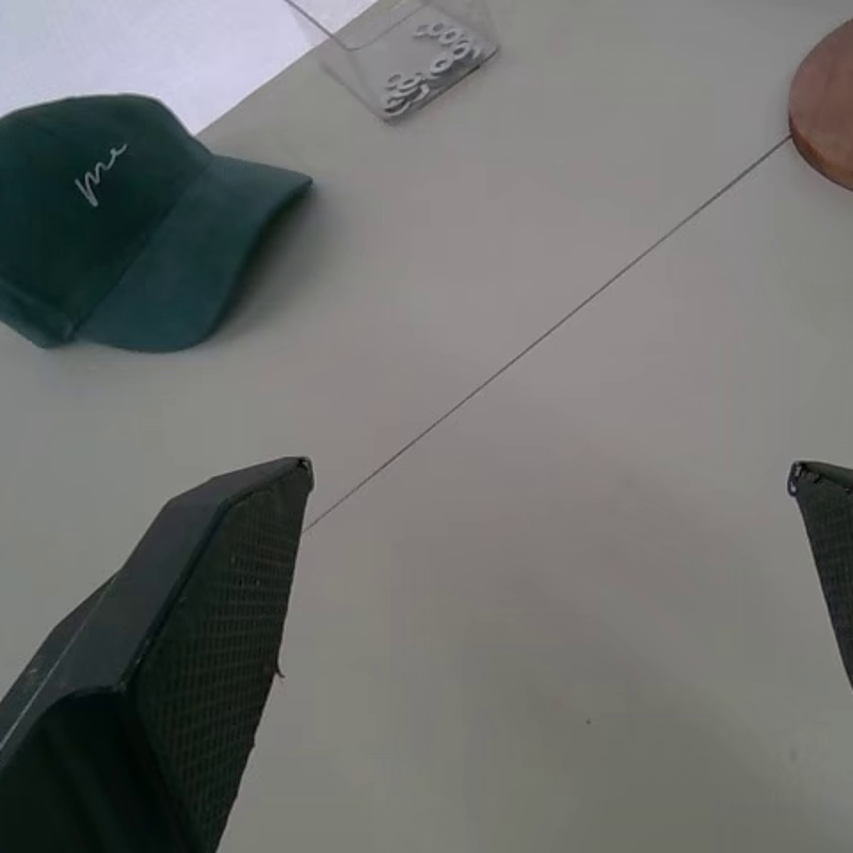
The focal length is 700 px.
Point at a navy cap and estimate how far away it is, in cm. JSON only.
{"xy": [96, 223], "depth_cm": 43.5}
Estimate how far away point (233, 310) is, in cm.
42.1
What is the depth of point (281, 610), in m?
0.09
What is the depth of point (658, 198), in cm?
34.9
